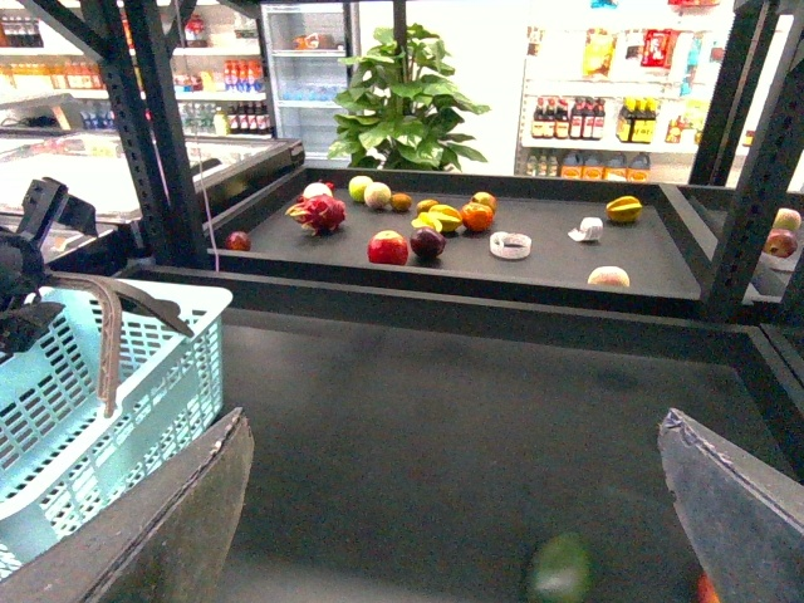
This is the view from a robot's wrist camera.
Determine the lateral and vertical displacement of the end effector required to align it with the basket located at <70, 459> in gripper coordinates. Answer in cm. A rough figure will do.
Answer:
The gripper should go 29 cm to the left and 25 cm down.
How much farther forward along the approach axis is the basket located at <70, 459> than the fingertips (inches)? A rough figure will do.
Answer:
Approximately 9 in.
